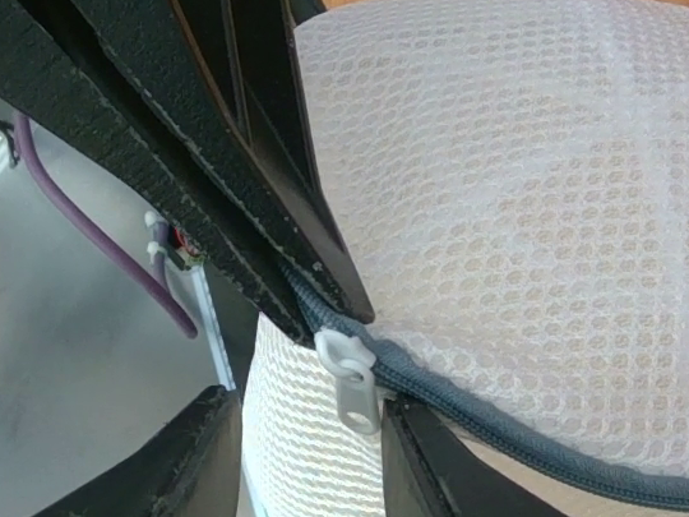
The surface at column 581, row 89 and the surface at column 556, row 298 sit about 2.2 inches from each other.
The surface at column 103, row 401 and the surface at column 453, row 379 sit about 17.3 inches from each other.
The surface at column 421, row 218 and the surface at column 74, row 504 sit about 3.9 inches from each other.
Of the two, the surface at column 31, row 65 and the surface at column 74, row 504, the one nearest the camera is the surface at column 74, row 504.
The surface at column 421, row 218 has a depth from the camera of 6.7 inches.
